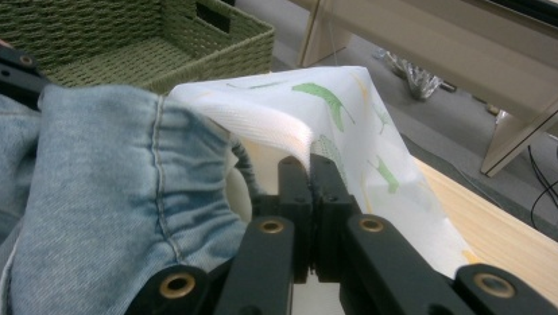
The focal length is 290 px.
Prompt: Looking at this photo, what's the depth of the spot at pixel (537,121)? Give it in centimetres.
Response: 128

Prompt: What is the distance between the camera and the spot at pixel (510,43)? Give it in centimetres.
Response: 121

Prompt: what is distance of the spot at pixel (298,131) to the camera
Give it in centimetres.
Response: 13

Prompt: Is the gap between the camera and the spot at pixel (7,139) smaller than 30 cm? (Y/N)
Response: Y

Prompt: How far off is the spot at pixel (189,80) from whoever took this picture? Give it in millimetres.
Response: 331

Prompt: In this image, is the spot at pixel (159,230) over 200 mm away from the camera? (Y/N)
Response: N

